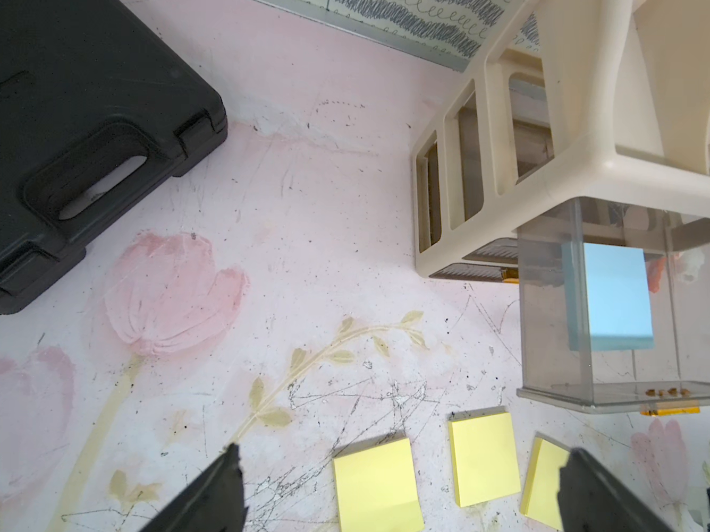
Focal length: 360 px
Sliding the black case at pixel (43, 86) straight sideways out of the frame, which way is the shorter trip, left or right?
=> left
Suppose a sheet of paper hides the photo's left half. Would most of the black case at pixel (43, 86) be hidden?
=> yes
